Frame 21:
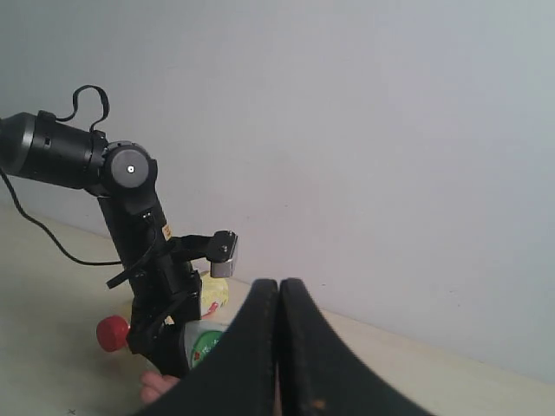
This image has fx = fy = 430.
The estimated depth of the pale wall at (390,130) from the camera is 65.6 centimeters.
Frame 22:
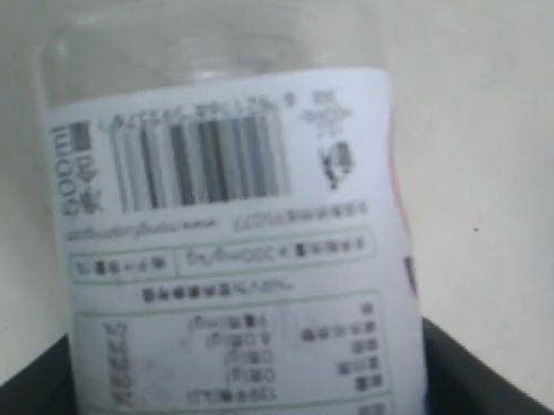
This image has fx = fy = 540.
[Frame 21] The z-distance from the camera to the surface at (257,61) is 69.9 centimeters.
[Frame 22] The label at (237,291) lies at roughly 7.5 centimeters from the camera.
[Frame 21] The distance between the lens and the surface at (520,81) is 58.9 centimeters.
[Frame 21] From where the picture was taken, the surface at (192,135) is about 76.6 centimeters away.
